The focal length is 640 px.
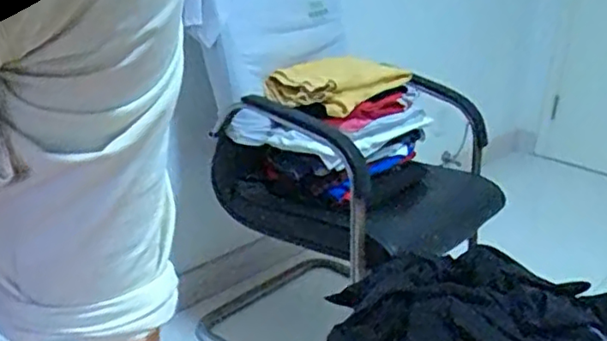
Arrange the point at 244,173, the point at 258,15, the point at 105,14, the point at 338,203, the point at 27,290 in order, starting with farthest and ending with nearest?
the point at 258,15 → the point at 244,173 → the point at 338,203 → the point at 27,290 → the point at 105,14

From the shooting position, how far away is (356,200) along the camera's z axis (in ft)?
3.947

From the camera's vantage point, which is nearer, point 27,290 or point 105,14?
point 105,14

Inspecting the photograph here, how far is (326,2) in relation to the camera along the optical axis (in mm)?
1653

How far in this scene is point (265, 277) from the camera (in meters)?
1.420

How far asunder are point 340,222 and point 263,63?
456 millimetres

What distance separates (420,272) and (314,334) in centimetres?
62.0

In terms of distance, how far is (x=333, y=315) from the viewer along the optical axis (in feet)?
4.336

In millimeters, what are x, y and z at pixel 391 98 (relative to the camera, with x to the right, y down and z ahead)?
(196, -161, 1421)

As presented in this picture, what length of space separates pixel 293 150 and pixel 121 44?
1.141m

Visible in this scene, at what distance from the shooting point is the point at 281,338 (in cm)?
139.8

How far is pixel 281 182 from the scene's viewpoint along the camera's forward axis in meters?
1.405

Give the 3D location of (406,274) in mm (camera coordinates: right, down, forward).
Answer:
(125, 126, 775)

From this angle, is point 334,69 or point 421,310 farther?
point 334,69

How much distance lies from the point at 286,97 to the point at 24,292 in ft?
3.617

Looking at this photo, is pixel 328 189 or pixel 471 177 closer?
pixel 328 189

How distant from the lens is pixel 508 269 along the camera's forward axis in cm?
75.3

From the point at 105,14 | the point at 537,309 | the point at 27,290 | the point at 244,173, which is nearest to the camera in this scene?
the point at 105,14

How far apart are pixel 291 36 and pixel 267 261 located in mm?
567

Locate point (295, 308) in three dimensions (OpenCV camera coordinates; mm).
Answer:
(-18, 298, 1375)

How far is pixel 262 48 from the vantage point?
5.085ft

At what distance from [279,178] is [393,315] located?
2.296 feet

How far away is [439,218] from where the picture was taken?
146.3 cm
